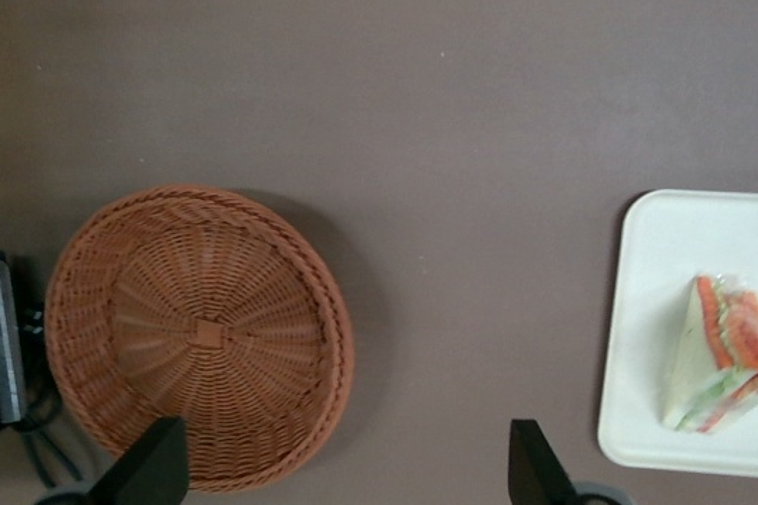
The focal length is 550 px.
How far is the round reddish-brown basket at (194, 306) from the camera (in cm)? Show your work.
Real size ≈ 28.5 cm
Edge pixels: (55, 272), (346, 397)
Apparent size = sqrt((346 - 55)^2 + (397 - 272)^2) = 317 px
Distance = focal length * real size / apparent size = 550 * 28.5 / 317 = 49.4 cm
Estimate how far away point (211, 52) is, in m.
0.50
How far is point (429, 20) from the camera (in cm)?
47.7
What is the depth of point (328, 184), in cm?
51.0
